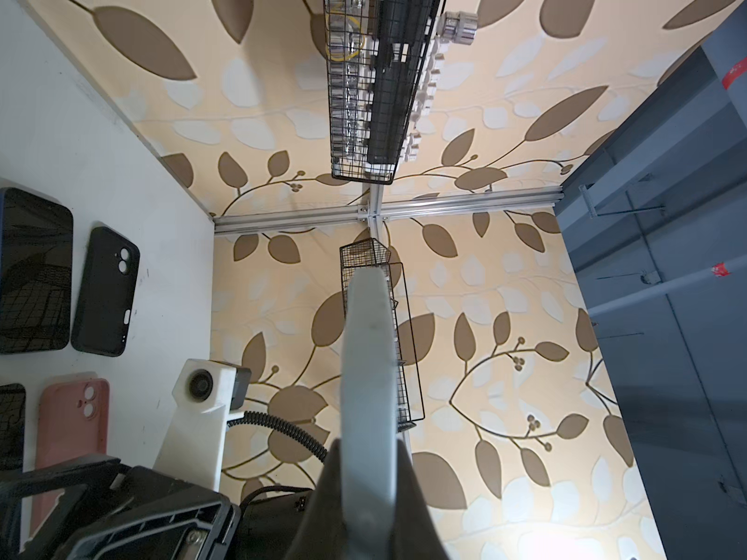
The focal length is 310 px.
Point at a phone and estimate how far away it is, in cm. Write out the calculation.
Pixel: (31, 224)
Edges: (28, 351), (33, 195)
Span in pixels = √((33 - 28)² + (351 - 195)²) = 156 px
Real span ≈ 14.7 cm
Distance from the camera = focal length · real span / span in pixels = 310 · 14.7 / 156 = 29.2 cm
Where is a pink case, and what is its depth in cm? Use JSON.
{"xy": [72, 434], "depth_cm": 33.7}
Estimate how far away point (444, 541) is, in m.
0.646
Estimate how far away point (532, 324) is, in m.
0.792
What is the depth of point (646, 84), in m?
0.583
